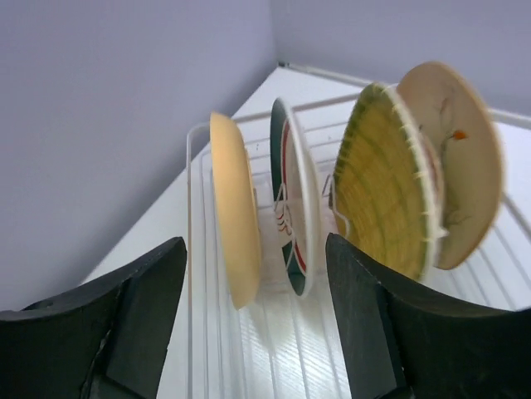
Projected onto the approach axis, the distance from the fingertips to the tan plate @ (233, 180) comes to 9.3 cm.
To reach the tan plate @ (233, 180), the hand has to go left.
